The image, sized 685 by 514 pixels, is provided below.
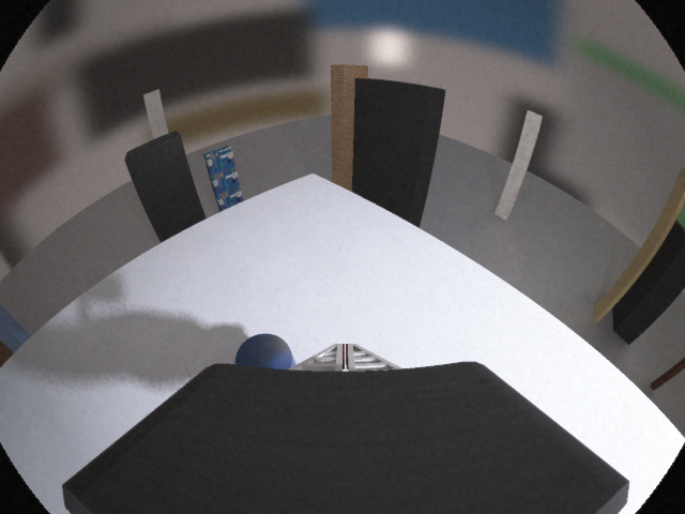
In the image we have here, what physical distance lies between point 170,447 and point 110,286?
0.415m

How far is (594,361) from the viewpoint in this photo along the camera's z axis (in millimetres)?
171

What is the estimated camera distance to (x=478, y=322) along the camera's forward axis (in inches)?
9.26

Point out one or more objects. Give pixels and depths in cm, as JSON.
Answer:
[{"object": "cylinder", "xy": [265, 352], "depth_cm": 16.1}]

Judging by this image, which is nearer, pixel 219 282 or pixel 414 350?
pixel 414 350

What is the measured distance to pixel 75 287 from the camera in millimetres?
1213

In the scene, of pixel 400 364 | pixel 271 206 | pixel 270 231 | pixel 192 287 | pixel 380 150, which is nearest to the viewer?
pixel 400 364

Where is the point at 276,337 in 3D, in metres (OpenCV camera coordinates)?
(-0.049, 0.060, 0.170)

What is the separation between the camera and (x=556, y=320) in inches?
8.87

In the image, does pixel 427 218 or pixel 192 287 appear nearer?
pixel 192 287

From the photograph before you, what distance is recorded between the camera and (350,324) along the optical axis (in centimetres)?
23.9

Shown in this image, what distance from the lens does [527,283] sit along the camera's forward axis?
134.8 centimetres

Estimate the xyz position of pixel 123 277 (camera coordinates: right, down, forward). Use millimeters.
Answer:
(-347, 33, 273)

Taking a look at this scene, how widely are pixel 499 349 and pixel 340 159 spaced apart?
4.553ft

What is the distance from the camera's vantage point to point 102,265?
1.429 metres

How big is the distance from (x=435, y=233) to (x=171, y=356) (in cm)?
177.2

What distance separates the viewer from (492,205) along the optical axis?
2.095 m

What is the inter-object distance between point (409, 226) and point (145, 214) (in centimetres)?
279.7
